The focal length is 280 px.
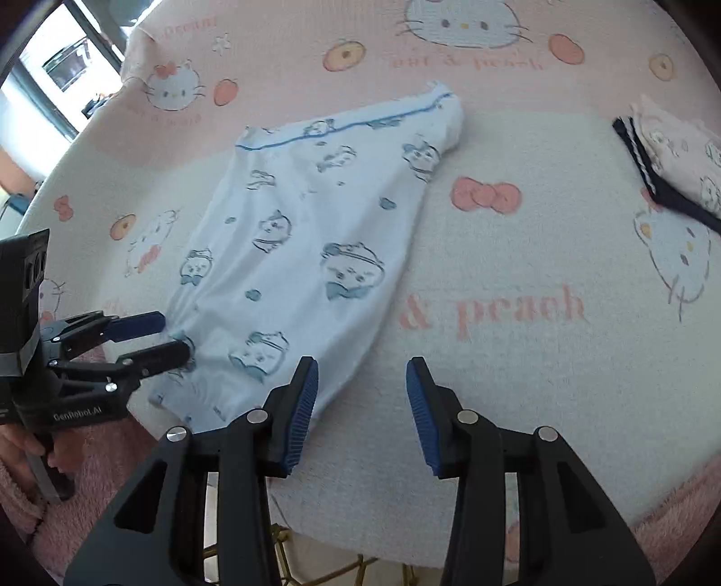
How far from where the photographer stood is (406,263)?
18.8cm

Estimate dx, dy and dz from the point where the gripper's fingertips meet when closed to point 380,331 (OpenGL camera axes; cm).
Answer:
(1.2, 1.4, -4.5)

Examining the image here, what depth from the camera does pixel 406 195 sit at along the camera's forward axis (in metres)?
0.21

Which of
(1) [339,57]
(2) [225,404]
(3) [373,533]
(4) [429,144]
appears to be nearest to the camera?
(3) [373,533]

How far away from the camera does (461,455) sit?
0.07 m

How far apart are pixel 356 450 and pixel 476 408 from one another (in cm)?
7.4

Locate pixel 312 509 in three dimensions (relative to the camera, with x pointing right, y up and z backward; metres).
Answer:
(-0.030, -0.137, -0.138)

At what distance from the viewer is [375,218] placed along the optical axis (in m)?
0.21

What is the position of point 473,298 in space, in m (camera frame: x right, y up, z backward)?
(0.071, -0.002, -0.164)

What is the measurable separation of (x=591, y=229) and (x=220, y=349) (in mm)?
305

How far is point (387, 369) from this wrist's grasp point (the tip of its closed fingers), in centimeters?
3.8

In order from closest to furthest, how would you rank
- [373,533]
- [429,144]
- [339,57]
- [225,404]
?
[373,533], [225,404], [429,144], [339,57]

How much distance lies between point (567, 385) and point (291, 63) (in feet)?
1.72

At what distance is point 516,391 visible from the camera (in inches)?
5.30

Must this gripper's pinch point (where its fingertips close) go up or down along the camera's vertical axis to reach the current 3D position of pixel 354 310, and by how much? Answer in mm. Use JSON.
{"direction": "up", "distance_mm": 26}

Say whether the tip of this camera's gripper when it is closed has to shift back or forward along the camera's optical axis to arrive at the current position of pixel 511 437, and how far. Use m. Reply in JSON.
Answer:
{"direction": "back", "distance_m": 0.058}

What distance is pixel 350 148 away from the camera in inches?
10.02

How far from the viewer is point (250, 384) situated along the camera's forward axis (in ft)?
0.58

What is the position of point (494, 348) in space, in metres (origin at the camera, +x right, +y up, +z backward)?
(0.079, -0.031, -0.149)

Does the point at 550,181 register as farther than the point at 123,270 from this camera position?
No

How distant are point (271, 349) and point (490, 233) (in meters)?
0.17

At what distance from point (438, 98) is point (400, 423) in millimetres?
308

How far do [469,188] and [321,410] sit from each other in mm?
195

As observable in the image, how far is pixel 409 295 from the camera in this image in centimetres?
17.8

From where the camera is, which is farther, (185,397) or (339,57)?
(339,57)

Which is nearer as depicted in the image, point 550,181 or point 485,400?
point 485,400

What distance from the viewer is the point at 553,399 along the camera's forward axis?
124 millimetres
